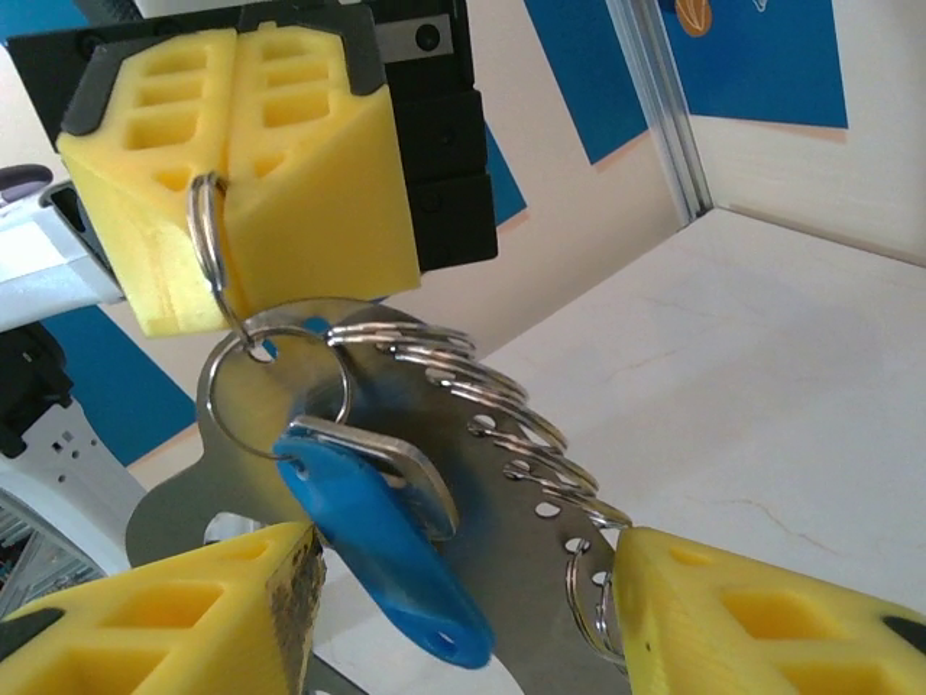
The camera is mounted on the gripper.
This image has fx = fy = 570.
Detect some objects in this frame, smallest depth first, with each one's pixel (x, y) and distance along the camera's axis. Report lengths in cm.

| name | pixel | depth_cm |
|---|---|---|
| blue paper sheet | [757, 60] | 61.1 |
| blue paper sheet | [580, 45] | 72.9 |

